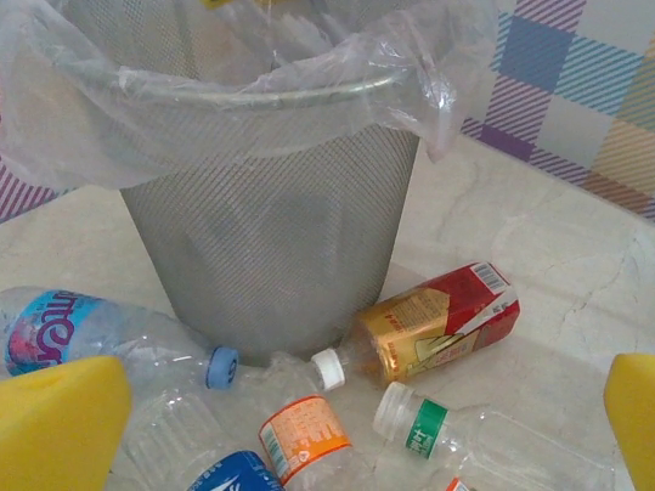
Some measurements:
Starting above the red-labelled bottle at column 436, row 322, does the gripper need to move left in the image to reach the blue-capped bottle at column 79, row 333?
A. no
B. yes
-> B
If this photo were rotated a quarter turn clockwise, would the blue-capped bottle at column 79, row 333 end up below or above the red-labelled bottle at column 436, row 322?
A. above
B. below
-> A
